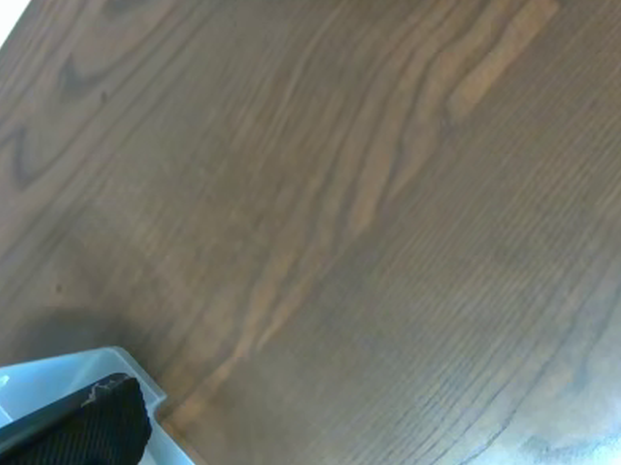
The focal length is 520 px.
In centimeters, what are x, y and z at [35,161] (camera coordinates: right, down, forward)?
(-23.6, -6.2, 48.5)

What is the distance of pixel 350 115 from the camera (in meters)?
0.370

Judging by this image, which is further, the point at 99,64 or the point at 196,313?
the point at 99,64

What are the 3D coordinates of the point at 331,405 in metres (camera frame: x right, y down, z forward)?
(0.017, 0.129, 0.384)

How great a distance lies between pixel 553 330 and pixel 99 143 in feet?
1.268

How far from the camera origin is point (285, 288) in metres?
0.395

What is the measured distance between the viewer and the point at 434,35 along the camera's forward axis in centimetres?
34.4

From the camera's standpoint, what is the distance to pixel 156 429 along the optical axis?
0.442m

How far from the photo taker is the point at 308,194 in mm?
385

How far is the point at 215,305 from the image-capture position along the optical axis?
0.420 m

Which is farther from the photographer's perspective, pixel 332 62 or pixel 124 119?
pixel 124 119

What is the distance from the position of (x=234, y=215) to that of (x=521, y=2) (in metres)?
0.255

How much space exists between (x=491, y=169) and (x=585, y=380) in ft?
0.499

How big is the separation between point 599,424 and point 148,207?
37.2cm

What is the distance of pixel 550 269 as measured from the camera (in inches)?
12.58

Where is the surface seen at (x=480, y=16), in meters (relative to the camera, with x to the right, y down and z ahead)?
(0.114, -0.145, 0.331)

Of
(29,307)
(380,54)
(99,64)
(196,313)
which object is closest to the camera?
(380,54)

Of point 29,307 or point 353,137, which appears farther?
point 29,307

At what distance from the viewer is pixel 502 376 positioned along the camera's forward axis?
33.4 centimetres

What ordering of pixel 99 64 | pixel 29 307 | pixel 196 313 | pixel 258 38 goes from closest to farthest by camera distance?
pixel 258 38
pixel 196 313
pixel 99 64
pixel 29 307

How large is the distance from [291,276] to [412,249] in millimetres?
95

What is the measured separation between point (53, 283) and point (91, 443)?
437mm

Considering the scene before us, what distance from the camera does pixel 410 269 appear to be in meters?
0.356
